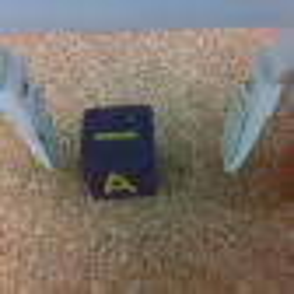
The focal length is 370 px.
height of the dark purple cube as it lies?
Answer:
It stands 37 millimeters high.
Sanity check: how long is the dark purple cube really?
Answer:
Maybe 46 millimeters.
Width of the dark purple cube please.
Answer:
Just about 32 millimeters.
